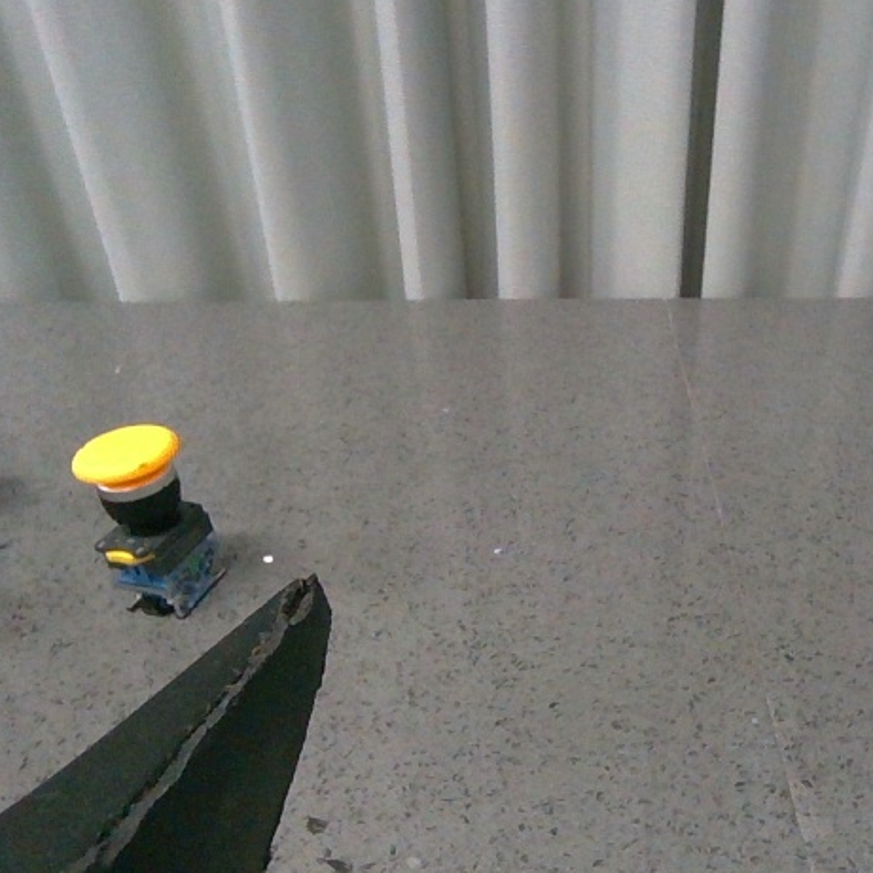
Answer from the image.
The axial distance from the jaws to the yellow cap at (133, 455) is 0.170 m.
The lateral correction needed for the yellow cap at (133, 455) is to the left.
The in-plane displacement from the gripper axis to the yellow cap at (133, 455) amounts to 0.169 m to the left and 0.085 m down.
